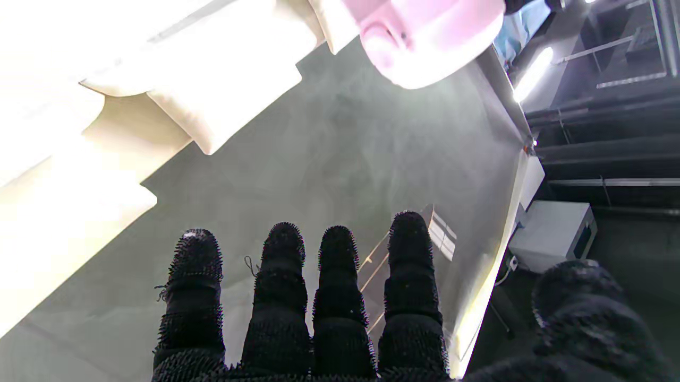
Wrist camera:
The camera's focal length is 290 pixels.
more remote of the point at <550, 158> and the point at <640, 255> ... The point at <550, 158>
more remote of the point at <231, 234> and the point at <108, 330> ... The point at <231, 234>
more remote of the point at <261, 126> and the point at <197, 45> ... The point at <261, 126>
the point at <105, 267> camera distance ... 0.441 metres
